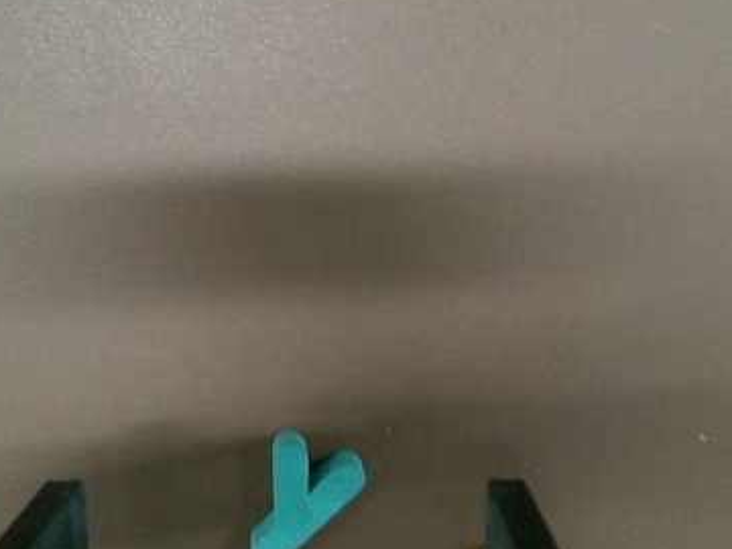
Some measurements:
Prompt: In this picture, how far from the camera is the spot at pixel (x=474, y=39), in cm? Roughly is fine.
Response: ~19 centimetres.

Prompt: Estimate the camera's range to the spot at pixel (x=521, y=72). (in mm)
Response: ~190 millimetres.

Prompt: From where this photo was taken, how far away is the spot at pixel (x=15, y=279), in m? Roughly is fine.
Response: ~0.18 metres.

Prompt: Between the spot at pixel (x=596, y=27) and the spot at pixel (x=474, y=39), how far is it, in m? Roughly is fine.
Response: ~0.03 metres.

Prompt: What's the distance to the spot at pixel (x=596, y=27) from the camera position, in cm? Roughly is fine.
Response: ~19 centimetres.

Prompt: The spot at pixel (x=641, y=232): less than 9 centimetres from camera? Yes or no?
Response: No.

